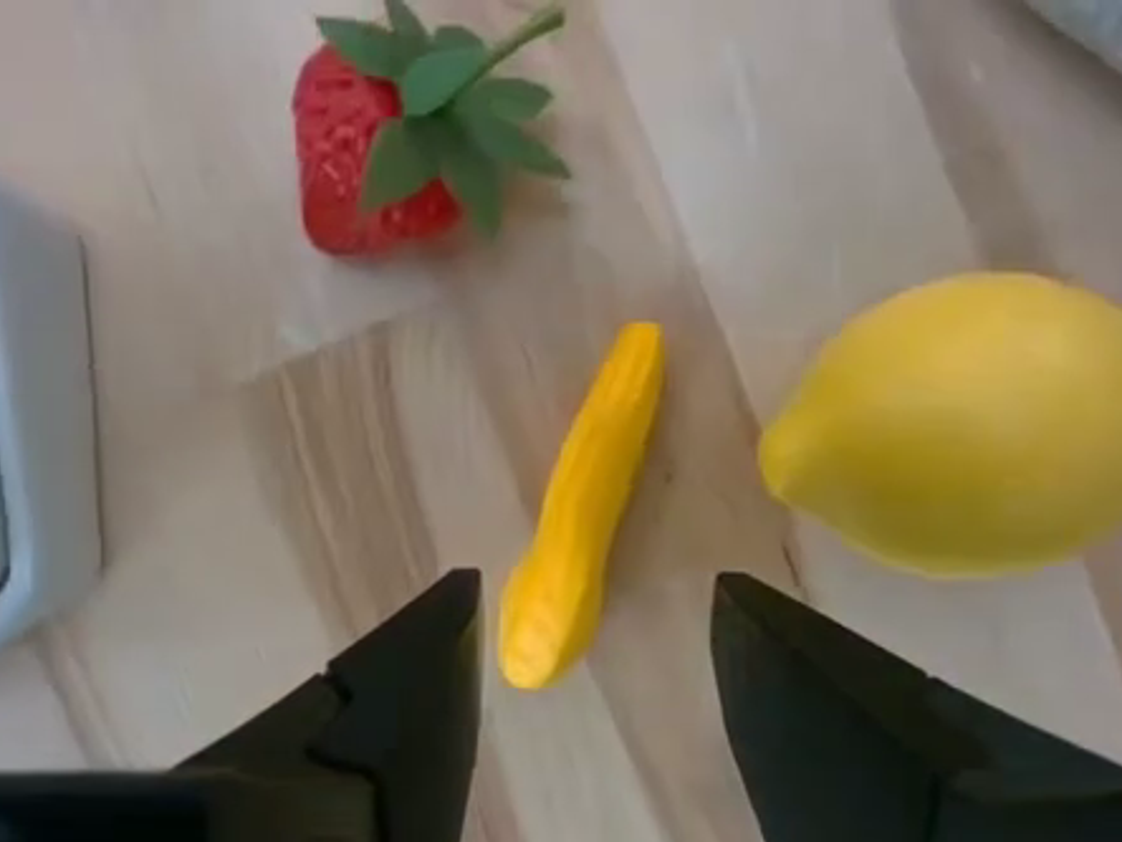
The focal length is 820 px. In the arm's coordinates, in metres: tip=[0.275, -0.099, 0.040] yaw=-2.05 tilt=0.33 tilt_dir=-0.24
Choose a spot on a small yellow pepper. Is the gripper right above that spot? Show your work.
Small yellow pepper: pixel (582, 529)
Going straight down, the gripper lands at: (600, 572)
Gap right in the image ≈ -0.003 m
Gap up in the image ≈ 0.008 m
Image right, in the arm's axes = (cos(yaw), sin(yaw)) = (cos(-2.05), sin(-2.05)) = (-0.461, -0.887)
Image up, in the arm's axes = (-sin(yaw), cos(yaw)) = (0.887, -0.461)
Move = gap right × image right + gap up × image up = -0.003 × (-0.461, -0.887) + 0.008 × (0.887, -0.461) = (0.008, -0.001) m
New position = tip + move = (0.275, -0.099) + (0.008, -0.001) = (0.283, -0.100) m
Length of the move = √(0.008² + (-0.001)²) = 0.008 m
Lined up (within 0.02 m)? 0.008 < 0.02, so yes
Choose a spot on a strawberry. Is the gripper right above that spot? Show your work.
Strawberry: pixel (387, 147)
Going straight down, the gripper lands at: (600, 572)
Gap right in the image ≈ -0.029 m
Gap up in the image ≈ 0.063 m
Image right, in the arm's axes = (cos(yaw), sin(yaw)) = (cos(-2.05), sin(-2.05)) = (-0.461, -0.887)
Image up, in the arm's axes = (-sin(yaw), cos(yaw)) = (0.887, -0.461)
Move = gap right × image right + gap up × image up = -0.029 × (-0.461, -0.887) + 0.063 × (0.887, -0.461) = (0.069, -0.003) m
New position = tip + move = (0.275, -0.099) + (0.069, -0.003) = (0.344, -0.102) m
Length of the move = √(0.069² + (-0.003)²) = 0.069 m
Lined up (within 0.02 m)? 0.069 ≥ 0.02, so no
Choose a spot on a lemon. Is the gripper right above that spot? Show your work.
Lemon: pixel (994, 421)
Going straight down, the gripper lands at: (600, 572)
Gap right in the image ≈ 0.051 m
Gap up in the image ≈ 0.024 m
Image right, in the arm's axes = (cos(yaw), sin(yaw)) = (cos(-2.05), sin(-2.05)) = (-0.461, -0.887)
Image up, in the arm's axes = (-sin(yaw), cos(yaw)) = (0.887, -0.461)
Move = gap right × image right + gap up × image up = 0.051 × (-0.461, -0.887) + 0.024 × (0.887, -0.461) = (-0.002, -0.056) m
New position = tip + move = (0.275, -0.099) + (-0.002, -0.056) = (0.273, -0.155) m
Length of the move = √((-0.002)² + (-0.056)²) = 0.056 m
Lined up (within 0.02 m)? 0.056 ≥ 0.02, so no
